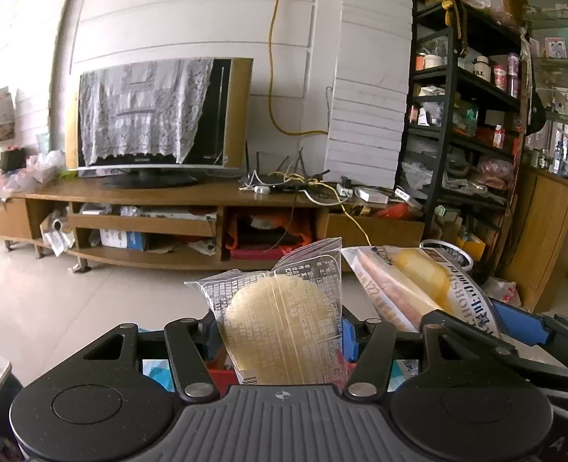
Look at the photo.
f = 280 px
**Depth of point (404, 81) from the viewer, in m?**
1.162

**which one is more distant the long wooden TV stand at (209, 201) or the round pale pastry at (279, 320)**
long wooden TV stand

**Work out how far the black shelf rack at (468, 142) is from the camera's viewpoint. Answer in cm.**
98.5

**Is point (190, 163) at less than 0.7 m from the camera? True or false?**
false

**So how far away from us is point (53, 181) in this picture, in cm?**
110.6

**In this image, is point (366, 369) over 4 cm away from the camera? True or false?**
true

